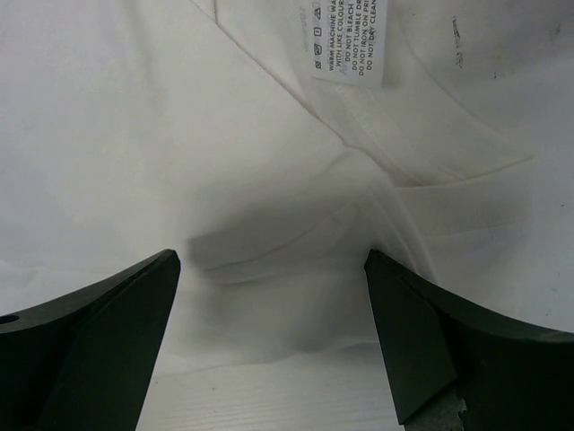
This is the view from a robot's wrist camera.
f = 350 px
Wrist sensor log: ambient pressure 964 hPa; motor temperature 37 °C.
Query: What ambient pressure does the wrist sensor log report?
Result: The wrist sensor log reports an ambient pressure of 964 hPa.
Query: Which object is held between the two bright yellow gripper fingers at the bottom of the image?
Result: The gripper fingers are black rather than yellow, and they do not appear to be holding anything.
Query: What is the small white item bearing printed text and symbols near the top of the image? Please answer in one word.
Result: Label
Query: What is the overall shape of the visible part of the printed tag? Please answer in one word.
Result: Rectangular
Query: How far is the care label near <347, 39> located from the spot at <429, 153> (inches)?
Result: 2.0 inches
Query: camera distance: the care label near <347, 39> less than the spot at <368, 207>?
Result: Yes
